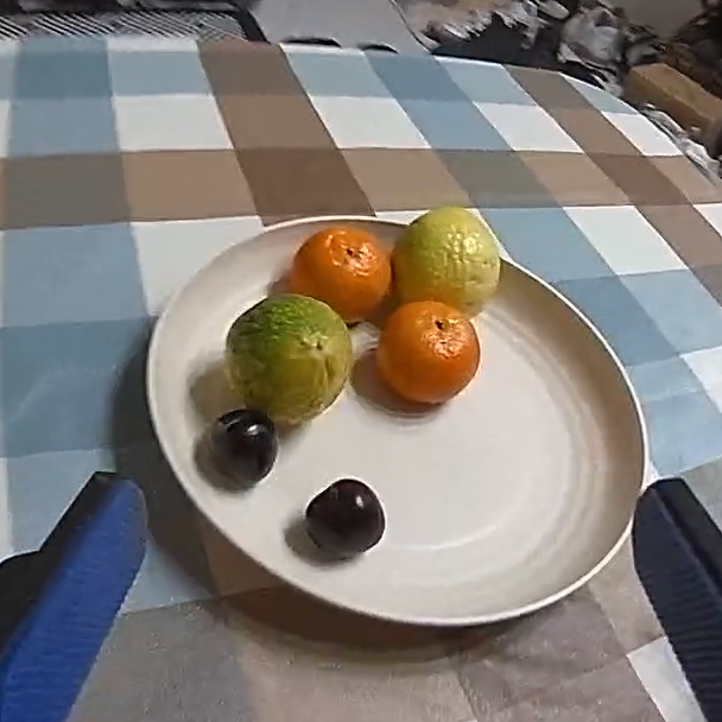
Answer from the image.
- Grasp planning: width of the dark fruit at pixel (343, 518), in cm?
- 2.5 centimetres
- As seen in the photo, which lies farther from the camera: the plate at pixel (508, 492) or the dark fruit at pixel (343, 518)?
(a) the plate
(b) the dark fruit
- a
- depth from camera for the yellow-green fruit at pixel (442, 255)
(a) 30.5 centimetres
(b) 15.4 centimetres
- a
